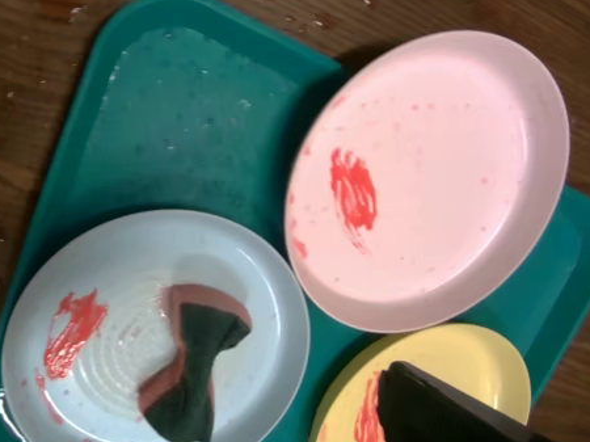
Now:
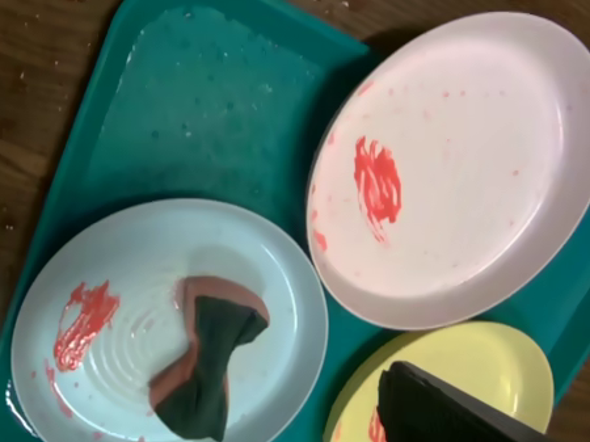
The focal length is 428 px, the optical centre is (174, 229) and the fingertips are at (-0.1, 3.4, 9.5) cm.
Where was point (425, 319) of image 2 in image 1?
[405, 322]
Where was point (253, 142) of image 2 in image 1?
[233, 154]
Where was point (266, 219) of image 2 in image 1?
[247, 228]
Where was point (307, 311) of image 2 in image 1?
[289, 317]
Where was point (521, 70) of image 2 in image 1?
[486, 84]
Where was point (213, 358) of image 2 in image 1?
[198, 364]
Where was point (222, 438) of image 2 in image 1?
out of view
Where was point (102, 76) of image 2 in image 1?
[87, 94]
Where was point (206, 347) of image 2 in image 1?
[191, 353]
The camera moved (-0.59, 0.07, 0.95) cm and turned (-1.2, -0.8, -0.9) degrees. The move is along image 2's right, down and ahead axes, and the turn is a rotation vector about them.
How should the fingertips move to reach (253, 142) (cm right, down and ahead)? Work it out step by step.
In image 1: (233, 154)
Lens distortion: small, but the parallax is too slight for a reliable depth
Depth by eye: about 24.4 cm
Right of the camera = (x - centre x) * depth / focal length = (253 - 174) * 24.4 / 428 = 4.5 cm
Down from the camera = (y - centre y) * depth / focal length = (142 - 229) * 24.4 / 428 = -5.0 cm
From the fingertips = (right, down, depth) - fingertips = (4.5, -5.0, 24.4) - (-0.1, 3.4, 9.5) = (4.6, -8.4, 14.9) cm
Would the fingertips close on that exact spot? no
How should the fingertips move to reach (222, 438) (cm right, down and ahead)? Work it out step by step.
In image 1: out of view, so can't triangulate
Depth by eye: about 26.2 cm
Right of the camera = (x - centre x) * depth / focal length = (222 - 174) * 26.2 / 428 = 2.9 cm
Down from the camera = (y - centre y) * depth / focal length = (438 - 229) * 26.2 / 428 = 12.8 cm
From the fingertips = (right, down, depth) - fingertips = (2.9, 12.8, 26.2) - (-0.1, 3.4, 9.5) = (3.0, 9.4, 16.7) cm
Would the fingertips close on that exact spot? no
